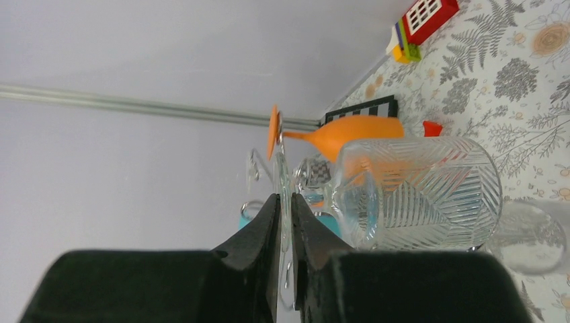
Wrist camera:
> From where this photo was taken, how far away is pixel (350, 68)? Give it in inches.
29.5 inches
> Estimate depth: pixel (243, 235). Give it in inches.
3.6 inches
> Tell me how far into the scene pixel (19, 157) sits, measured from the camera. Give it in inches.
28.3 inches
> What is the depth value of pixel (238, 165)? Give it in inches.
35.6 inches
> Has pixel (31, 208) got more than 10 inches of space between it and the camera? Return a boolean.
true
> Next, the distance between pixel (350, 68) and pixel (238, 165). Give it in inches.
17.0 inches
